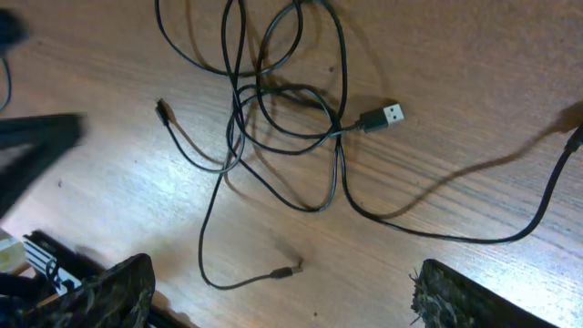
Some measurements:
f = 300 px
Say the depth of the plug at <377, 118>. Answer in a sentence. Its depth is about 22.1 cm.
sideways move needed to align with the plug at <377, 118>? Tell me briefly. Estimate: 6.5 cm to the right.
